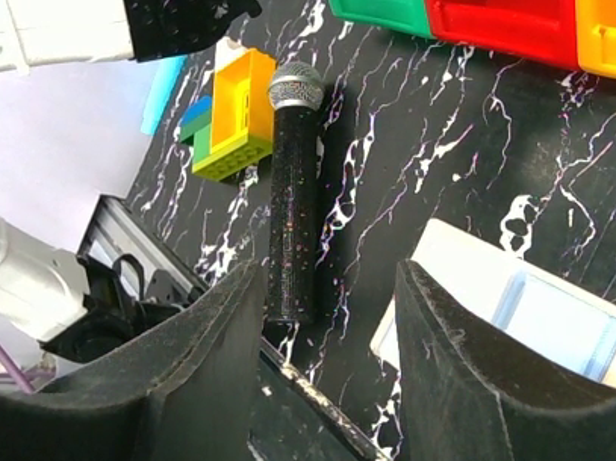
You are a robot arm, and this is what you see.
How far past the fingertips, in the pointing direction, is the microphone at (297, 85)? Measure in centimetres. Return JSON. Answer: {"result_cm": 32.7}
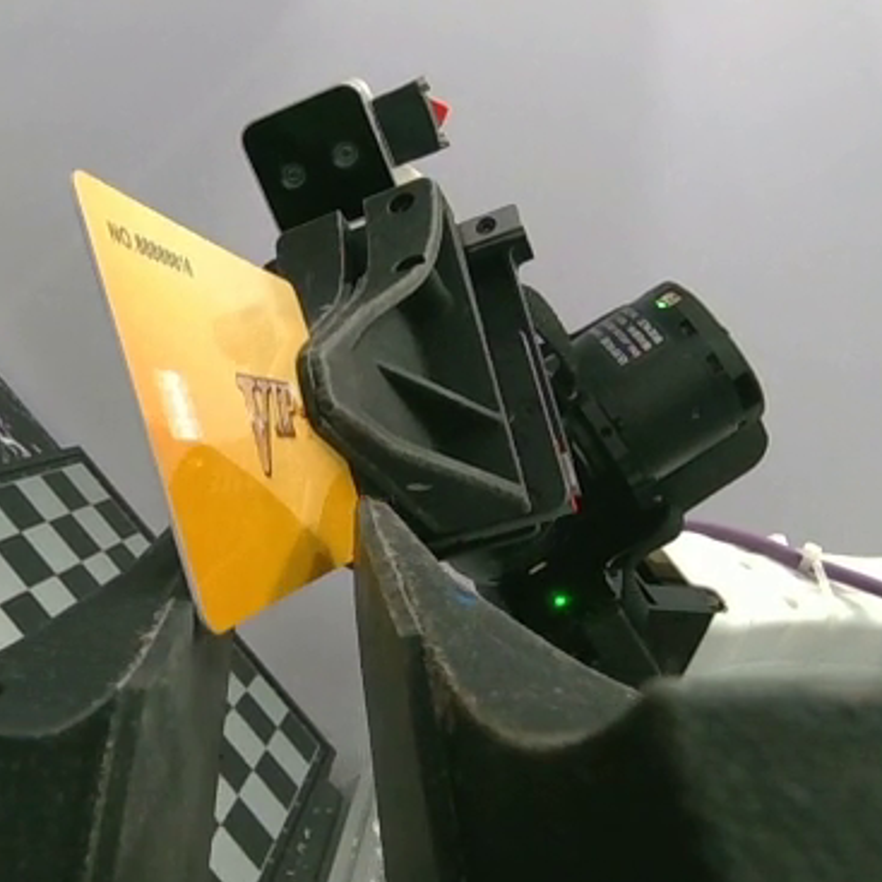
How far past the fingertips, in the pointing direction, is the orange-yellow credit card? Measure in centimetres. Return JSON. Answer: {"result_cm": 0.9}
